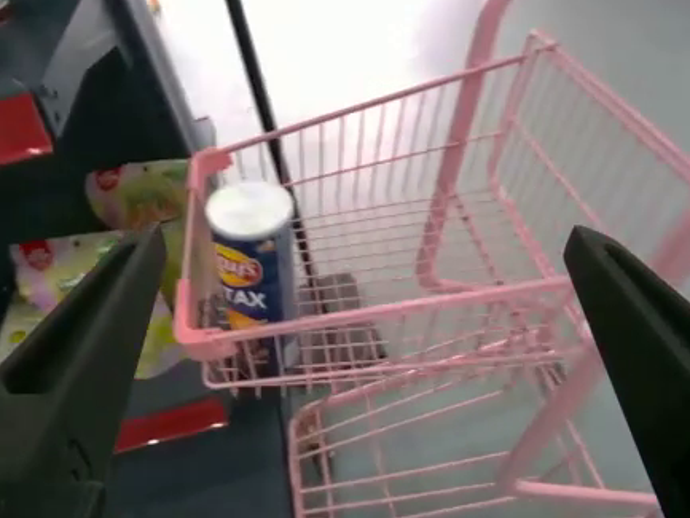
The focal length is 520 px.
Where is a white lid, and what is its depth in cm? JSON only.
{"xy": [249, 209], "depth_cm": 41.1}
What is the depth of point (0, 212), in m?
0.757
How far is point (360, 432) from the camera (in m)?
1.132
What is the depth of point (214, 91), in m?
2.121
